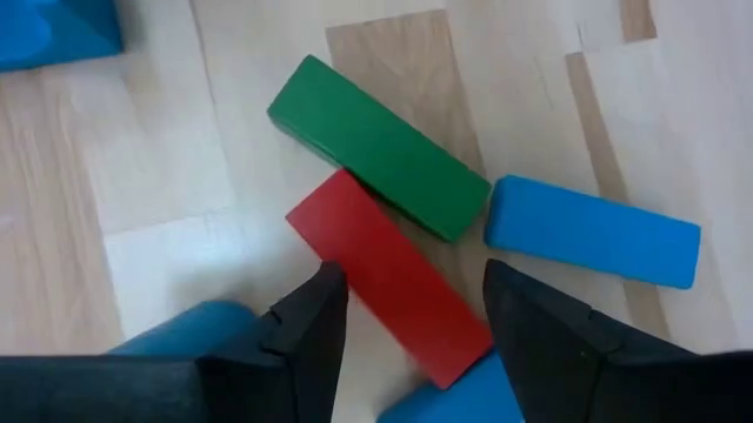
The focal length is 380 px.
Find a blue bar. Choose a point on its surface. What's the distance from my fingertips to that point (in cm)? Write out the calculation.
Where the fingertips would meet: pixel (415, 282), depth ≈ 11.0 cm
Blue bar: pixel (593, 230), depth ≈ 13.0 cm
Ahead = object depth - fingertip depth = 13.0 - 11.0 = 2.0 cm
Right of the fingertips ≈ 6.3 cm
Down from the fingertips ≈ -1.4 cm
Straight-line distance = √(ahead² + right² + down²) = √(2.0² + 6.3² + (-1.4)²) = 6.8 cm
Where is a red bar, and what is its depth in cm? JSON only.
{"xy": [388, 276], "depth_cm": 11.9}
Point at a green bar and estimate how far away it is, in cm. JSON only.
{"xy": [377, 148], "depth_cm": 12.2}
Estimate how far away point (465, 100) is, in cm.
14.2
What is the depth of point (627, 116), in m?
0.151
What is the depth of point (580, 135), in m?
0.148
